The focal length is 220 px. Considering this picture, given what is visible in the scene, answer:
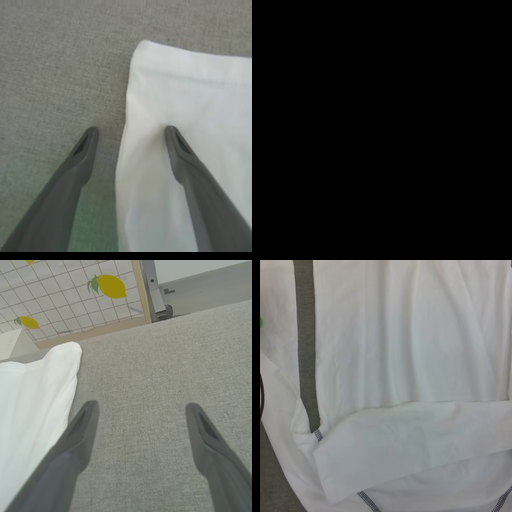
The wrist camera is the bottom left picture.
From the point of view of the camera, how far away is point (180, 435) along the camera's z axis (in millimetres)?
172

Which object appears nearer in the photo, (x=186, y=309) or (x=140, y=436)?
(x=140, y=436)

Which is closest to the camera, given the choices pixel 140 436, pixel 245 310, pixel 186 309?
pixel 140 436

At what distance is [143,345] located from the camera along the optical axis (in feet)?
0.852

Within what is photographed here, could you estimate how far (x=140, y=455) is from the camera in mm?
170

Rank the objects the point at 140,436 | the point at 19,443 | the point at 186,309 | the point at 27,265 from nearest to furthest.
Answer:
the point at 140,436, the point at 19,443, the point at 27,265, the point at 186,309

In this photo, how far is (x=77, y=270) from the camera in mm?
644

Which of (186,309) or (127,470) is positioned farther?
(186,309)

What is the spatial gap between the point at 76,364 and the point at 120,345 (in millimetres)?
59

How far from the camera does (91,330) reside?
2.642ft

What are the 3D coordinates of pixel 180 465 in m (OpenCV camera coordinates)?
(0.040, 0.058, 0.158)

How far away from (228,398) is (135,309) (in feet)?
2.032

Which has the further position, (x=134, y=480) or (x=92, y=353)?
(x=92, y=353)

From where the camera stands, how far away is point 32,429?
0.214 meters

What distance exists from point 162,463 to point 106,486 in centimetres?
4.5

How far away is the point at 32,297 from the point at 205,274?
0.628 m

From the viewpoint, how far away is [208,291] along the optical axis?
0.872 metres

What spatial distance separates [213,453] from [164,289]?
881 millimetres

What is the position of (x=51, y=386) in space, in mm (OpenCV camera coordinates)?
(-80, 0, 242)

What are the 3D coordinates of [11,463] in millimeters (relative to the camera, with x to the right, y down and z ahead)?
(-101, 69, 196)

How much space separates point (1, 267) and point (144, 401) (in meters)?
0.674

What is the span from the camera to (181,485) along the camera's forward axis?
149 millimetres

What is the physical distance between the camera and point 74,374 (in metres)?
0.243
